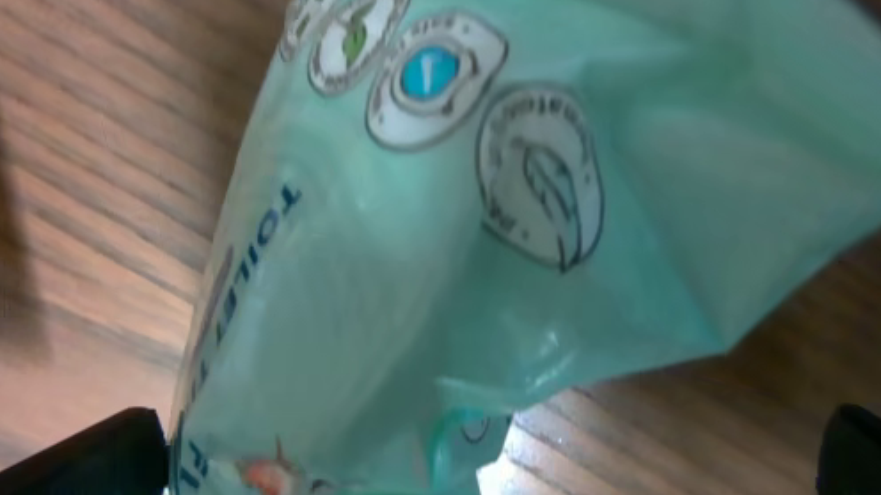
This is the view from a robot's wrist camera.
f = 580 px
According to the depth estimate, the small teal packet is 5.8 centimetres from the camera.
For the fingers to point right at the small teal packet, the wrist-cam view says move up.
